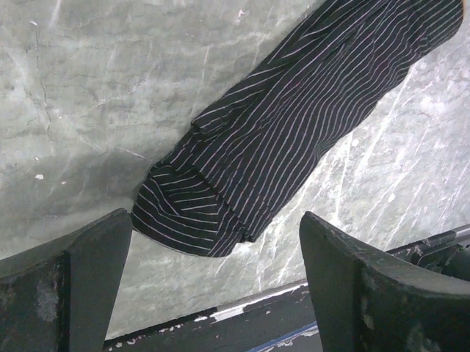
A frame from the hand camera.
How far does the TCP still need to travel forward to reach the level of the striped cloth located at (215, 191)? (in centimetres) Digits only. 3.1
